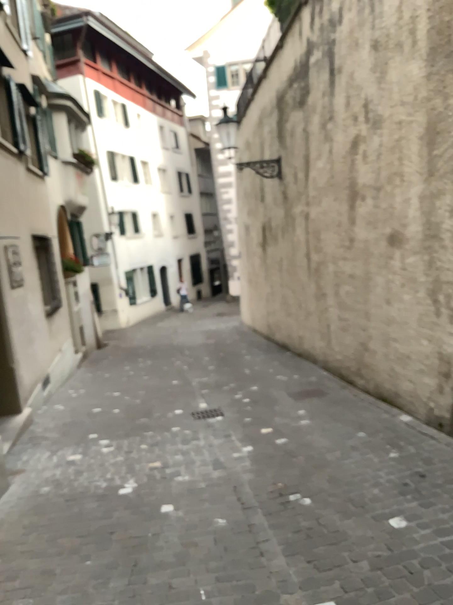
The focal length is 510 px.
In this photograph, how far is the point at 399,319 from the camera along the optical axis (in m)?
4.67

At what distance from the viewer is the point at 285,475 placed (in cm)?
385

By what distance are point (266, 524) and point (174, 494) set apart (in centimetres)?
88

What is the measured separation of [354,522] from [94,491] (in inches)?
78.1

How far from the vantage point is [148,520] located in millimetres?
3338

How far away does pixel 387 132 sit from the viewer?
4.53 meters

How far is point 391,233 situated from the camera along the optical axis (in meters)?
4.62

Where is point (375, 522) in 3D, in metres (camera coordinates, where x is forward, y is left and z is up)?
(2.95, -0.85, -1.28)

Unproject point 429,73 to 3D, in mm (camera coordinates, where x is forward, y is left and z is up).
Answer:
(3979, -1570, 1765)

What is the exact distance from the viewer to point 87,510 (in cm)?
356

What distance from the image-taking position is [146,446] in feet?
16.2

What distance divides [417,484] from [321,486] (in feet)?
2.07

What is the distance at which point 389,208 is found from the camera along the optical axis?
4.61 metres

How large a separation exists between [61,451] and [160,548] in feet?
7.68

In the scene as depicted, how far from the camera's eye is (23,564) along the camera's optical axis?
2891 millimetres

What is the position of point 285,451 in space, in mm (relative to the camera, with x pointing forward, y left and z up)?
(4352, -494, -1279)
